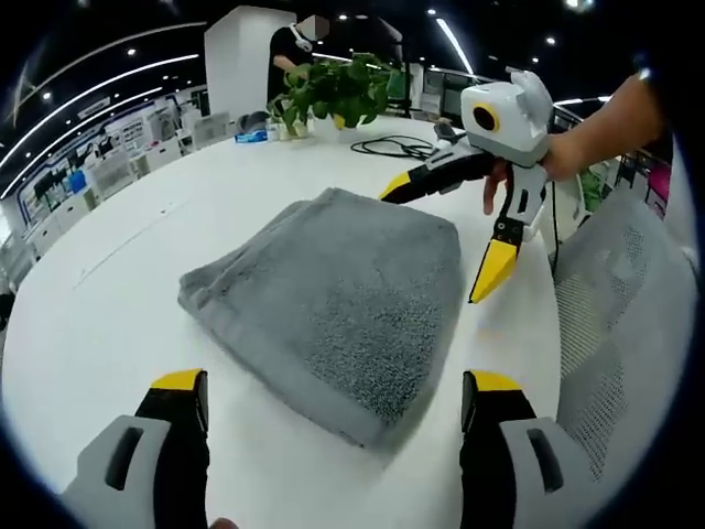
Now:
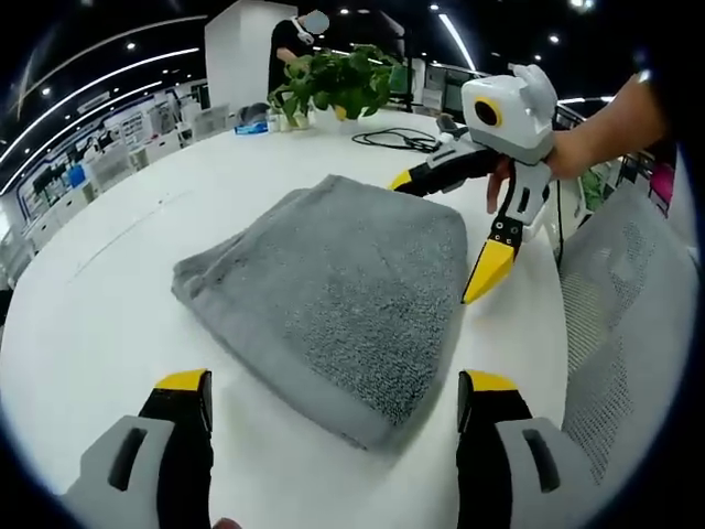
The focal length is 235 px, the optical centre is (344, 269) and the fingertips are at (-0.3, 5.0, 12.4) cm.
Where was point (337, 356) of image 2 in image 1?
[335, 361]
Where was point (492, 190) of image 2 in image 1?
[489, 191]
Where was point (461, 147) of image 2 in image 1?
[458, 150]
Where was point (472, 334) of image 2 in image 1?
[465, 339]
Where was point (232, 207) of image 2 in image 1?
[234, 219]
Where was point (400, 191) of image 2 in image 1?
[396, 202]
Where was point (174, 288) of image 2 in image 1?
[181, 298]
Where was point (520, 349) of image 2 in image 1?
[514, 352]
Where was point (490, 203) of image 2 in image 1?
[487, 204]
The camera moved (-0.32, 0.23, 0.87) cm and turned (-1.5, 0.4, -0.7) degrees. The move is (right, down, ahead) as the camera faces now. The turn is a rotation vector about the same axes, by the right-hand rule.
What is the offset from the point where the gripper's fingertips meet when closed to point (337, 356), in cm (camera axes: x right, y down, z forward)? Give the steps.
In image 1: (335, 361)
Lens distortion: small
Corrected for the turn = (335, 361) rotated by (1.5, -0.4, 0.7) degrees = (332, 354)
Shift in x = 332 - 337 = -5 px, too small to triangulate
Estimated depth ~ 10.9 cm
Right of the camera ~ -0.3 cm
Down from the camera ~ 4.2 cm
Offset = (right, down, depth) - fingertips = (-0.3, 4.2, 10.9) - (-0.3, 5.0, 12.4) = (0.0, -0.8, -1.5) cm
Between the fingers? yes
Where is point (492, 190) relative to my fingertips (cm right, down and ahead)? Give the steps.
In image 1: (489, 191)
Lens distortion: too large to triangulate
Estimated depth ~ 20.2 cm
Right of the camera ~ 15.7 cm
Down from the camera ~ -8.4 cm
Offset = (right, down, depth) - fingertips = (15.7, -8.4, 20.2) - (-0.3, 5.0, 12.4) = (16.0, -13.4, 7.8) cm
Between the fingers? no
